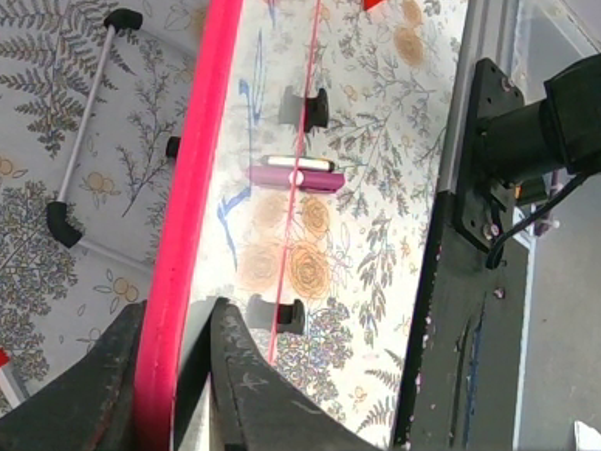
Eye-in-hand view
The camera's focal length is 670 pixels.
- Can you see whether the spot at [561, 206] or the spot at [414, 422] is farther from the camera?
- the spot at [561, 206]
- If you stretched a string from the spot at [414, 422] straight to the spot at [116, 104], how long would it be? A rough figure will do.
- 31 centimetres
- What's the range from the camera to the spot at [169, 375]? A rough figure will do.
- 10 centimetres
